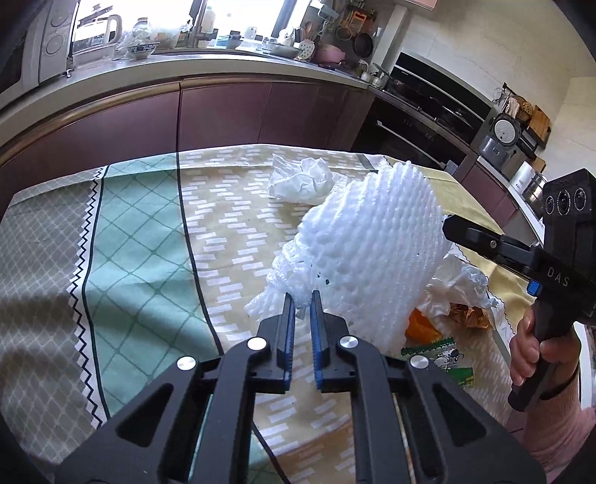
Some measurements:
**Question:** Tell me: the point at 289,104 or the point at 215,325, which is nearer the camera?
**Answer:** the point at 215,325

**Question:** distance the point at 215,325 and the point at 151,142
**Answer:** 0.480 meters

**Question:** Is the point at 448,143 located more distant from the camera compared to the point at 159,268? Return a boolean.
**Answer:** true

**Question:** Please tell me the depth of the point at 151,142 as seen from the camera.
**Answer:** 0.402 meters

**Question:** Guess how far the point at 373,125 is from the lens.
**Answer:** 1.419 meters

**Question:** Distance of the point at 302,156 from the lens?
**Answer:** 0.291 meters

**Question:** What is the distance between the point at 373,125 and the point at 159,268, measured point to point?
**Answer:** 1.647 meters

